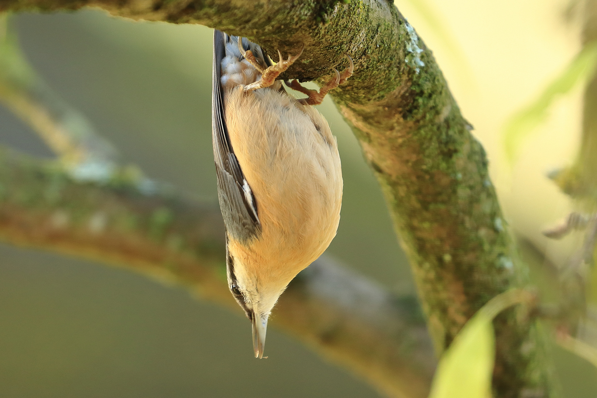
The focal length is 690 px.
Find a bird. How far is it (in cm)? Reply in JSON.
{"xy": [271, 175], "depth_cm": 24.6}
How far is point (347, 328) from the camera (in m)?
0.345
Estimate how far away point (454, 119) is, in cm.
22.6
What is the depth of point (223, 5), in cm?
15.6
